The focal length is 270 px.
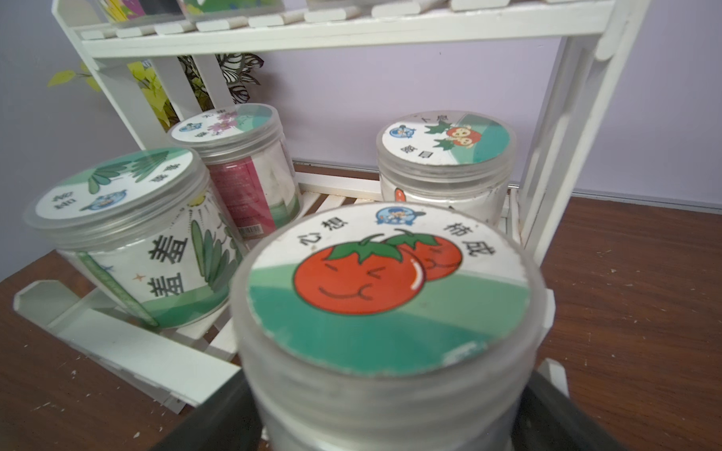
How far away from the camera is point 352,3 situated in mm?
122

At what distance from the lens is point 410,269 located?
69mm

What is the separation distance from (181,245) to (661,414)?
1.314 feet

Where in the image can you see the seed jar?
(388, 289)

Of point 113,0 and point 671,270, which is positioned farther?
point 671,270

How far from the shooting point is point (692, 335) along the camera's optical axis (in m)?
0.254

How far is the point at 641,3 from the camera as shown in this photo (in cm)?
8.3

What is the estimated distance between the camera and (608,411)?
224 mm

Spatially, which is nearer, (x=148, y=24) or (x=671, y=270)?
(x=148, y=24)

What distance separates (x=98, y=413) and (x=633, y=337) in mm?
574

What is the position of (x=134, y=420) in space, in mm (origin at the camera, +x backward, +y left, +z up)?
(-291, 233, -188)

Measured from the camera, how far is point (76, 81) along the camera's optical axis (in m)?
0.540

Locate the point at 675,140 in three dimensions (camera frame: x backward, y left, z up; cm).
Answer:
(-36.6, -46.9, 11.9)

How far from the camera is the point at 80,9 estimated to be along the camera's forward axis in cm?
18.2

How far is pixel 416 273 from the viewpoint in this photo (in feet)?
0.221

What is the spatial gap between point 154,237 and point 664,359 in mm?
443

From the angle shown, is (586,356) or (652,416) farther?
(586,356)

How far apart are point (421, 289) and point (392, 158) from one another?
115 millimetres
